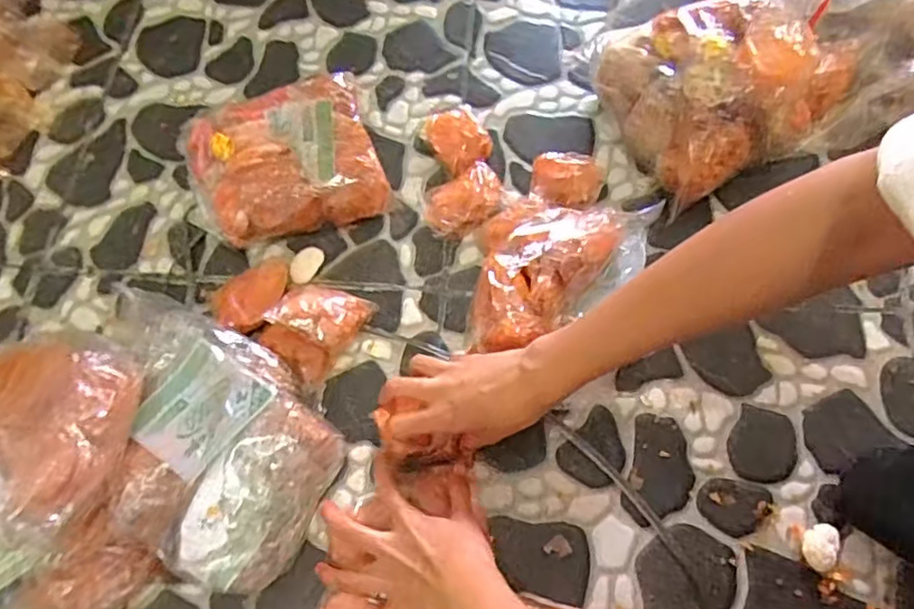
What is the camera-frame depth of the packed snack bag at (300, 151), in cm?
62.3
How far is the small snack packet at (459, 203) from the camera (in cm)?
61.5
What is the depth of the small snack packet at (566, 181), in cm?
61.7
